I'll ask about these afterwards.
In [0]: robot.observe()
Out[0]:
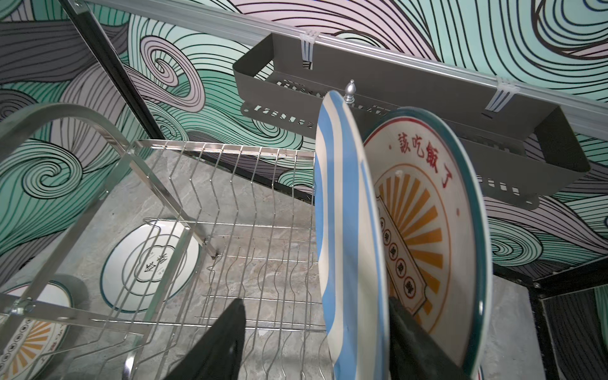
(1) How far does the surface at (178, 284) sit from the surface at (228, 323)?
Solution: About 51 centimetres.
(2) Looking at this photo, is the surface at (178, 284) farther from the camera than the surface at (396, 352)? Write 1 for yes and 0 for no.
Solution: 1
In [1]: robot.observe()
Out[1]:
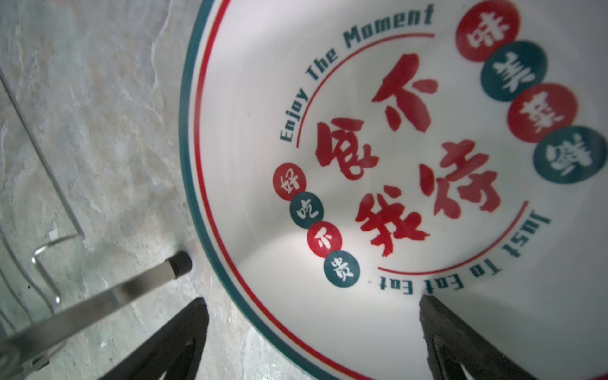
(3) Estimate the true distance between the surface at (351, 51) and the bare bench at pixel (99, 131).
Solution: Straight line: 20 centimetres.
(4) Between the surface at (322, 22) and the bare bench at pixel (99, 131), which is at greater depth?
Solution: the bare bench at pixel (99, 131)
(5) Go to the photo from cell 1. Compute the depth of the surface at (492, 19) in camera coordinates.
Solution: Approximately 7 centimetres.
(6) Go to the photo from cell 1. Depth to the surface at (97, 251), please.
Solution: About 19 centimetres from the camera.
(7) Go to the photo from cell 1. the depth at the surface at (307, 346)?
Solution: Approximately 11 centimetres.
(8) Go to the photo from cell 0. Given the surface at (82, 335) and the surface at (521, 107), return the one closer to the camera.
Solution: The surface at (521, 107), it seems.
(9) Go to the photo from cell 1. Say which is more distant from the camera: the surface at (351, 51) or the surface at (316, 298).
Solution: The surface at (316, 298), it's more distant.
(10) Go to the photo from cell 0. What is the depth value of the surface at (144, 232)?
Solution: About 52 centimetres.
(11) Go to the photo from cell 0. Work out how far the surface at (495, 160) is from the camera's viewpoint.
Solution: Roughly 22 centimetres from the viewpoint.
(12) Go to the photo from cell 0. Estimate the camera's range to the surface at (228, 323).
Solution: Maybe 7 centimetres.
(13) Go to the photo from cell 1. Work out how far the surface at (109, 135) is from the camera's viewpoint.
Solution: The surface at (109, 135) sits about 16 centimetres away.
